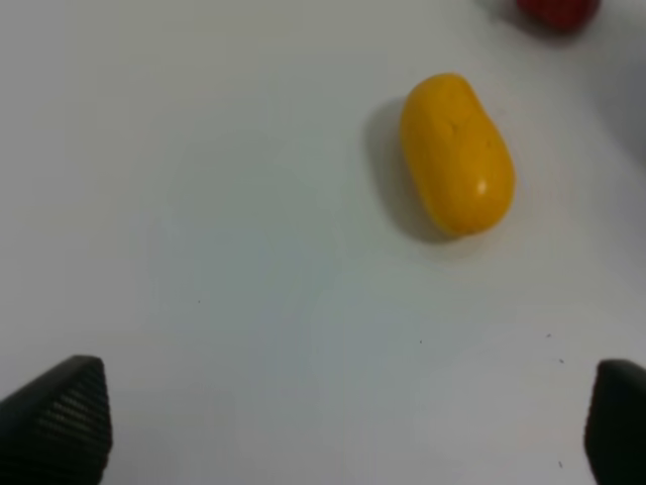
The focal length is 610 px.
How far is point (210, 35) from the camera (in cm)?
47.3
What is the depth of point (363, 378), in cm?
34.9
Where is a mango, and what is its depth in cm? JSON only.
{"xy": [456, 154], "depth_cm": 35.9}
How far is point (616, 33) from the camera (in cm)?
49.5
